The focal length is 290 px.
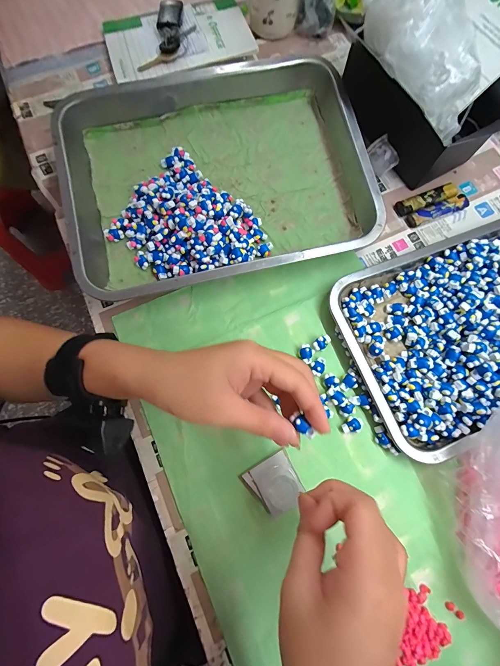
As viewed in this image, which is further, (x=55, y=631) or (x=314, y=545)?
(x=314, y=545)

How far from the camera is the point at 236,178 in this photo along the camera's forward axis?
0.38 meters

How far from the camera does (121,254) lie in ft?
1.18

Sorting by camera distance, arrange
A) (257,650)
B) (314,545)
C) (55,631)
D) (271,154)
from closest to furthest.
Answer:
(55,631) → (314,545) → (257,650) → (271,154)

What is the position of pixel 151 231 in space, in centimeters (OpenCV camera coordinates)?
(-11.7, -12.1, 34.2)

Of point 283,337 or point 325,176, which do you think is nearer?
point 283,337

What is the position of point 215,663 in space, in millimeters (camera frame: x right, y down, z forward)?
(-30, 290, 253)

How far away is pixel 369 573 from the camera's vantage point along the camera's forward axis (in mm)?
154

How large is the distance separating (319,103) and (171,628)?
661 millimetres

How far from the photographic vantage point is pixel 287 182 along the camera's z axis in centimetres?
37.8

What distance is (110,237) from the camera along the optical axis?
1.168 feet

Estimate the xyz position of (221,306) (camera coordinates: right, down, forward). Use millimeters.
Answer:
(-33, -31, 342)

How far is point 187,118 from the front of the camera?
38.3cm

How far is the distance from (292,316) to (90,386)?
0.22 metres

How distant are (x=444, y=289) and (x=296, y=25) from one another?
0.44m

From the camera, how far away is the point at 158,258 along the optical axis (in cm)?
33.9

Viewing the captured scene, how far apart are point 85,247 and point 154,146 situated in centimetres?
16.5

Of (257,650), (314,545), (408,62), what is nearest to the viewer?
(314,545)

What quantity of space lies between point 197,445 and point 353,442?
16.4 centimetres

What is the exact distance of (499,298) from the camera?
31.5 cm

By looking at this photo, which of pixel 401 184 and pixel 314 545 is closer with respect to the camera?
pixel 314 545

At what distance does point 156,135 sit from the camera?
1.277 ft

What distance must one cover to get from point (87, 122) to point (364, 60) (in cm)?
35.7
